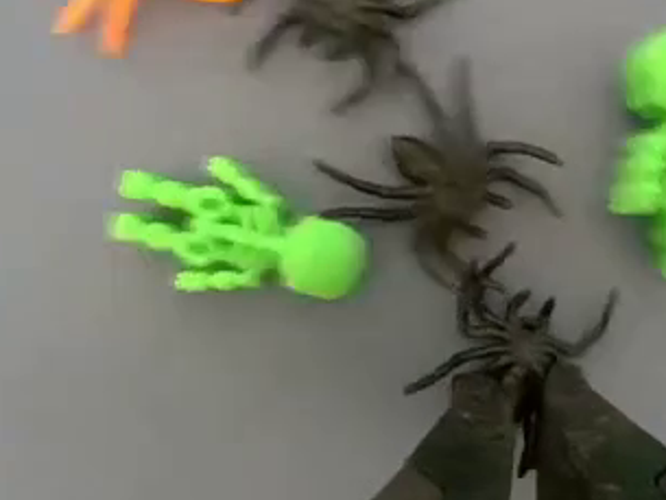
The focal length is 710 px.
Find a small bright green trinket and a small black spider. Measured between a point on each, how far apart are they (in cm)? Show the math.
Small bright green trinket: at (221, 225), depth: about 9.5 cm
Small black spider: at (516, 352), depth: about 10.2 cm
Gap in the image plane: about 4.4 cm
Depth gap = 10.2 - 9.5 = 0.7 cm
Straight-line distance = sqrt(gap in the image plane^2 + depth gap^2) = sqrt(4.4^2 + 0.7^2) = 4.5 cm
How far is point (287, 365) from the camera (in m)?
0.101
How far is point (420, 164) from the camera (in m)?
0.098
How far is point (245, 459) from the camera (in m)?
0.102
